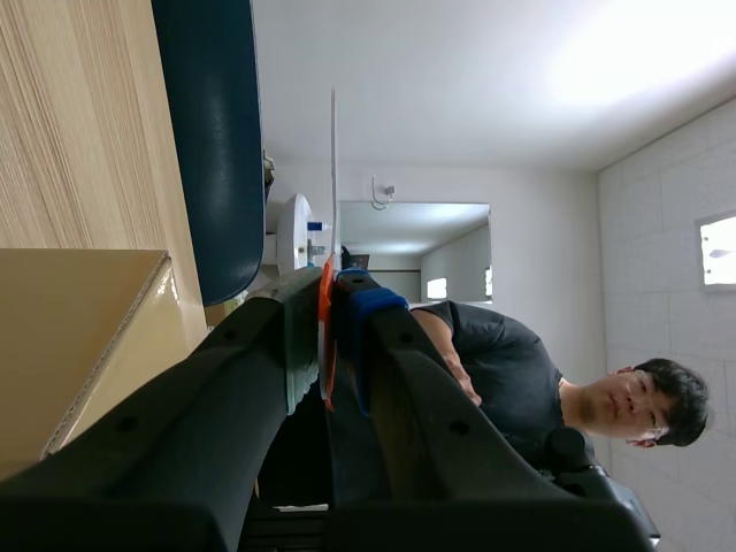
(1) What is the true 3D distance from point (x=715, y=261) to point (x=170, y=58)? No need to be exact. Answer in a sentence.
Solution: My estimate is 2.2 m.
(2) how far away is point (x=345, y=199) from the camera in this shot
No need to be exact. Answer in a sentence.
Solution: I'd say 2.7 m.
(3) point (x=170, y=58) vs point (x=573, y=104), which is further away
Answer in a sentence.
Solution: That's point (x=573, y=104).
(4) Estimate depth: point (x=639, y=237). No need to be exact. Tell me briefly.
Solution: Somewhere near 2.4 m.
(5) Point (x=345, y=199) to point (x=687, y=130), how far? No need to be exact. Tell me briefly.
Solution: About 1.8 m apart.
